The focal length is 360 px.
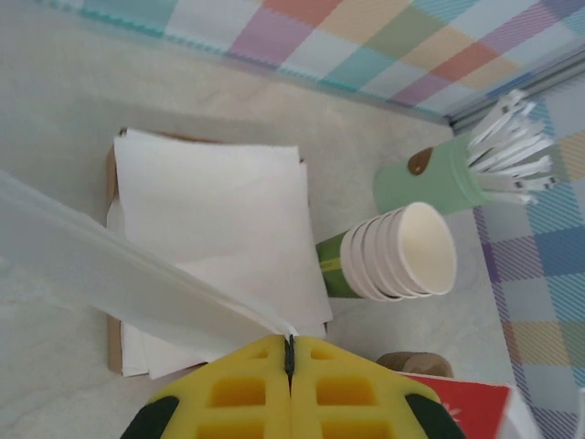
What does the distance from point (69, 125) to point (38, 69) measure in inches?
2.35

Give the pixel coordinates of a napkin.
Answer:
(120,261)

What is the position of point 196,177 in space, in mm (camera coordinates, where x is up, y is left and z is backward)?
(40, 84, -336)

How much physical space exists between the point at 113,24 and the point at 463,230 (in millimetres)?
689

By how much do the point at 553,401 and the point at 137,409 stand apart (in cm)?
80.5

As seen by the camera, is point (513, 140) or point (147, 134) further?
point (513, 140)

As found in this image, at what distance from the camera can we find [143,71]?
398 millimetres

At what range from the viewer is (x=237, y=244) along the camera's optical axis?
343 mm

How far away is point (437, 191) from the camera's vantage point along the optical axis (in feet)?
1.640

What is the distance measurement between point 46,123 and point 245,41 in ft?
0.881

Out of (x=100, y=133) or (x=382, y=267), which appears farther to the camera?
(x=100, y=133)

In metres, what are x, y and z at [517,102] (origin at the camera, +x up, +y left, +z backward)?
(0.152, -0.297, -0.458)

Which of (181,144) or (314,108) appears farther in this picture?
(314,108)

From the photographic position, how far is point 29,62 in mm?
333

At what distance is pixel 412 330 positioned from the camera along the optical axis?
55.9 centimetres

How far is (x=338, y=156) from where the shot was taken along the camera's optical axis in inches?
21.84

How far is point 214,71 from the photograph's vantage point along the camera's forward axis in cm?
45.6

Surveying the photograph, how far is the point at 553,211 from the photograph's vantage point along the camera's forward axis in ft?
2.348
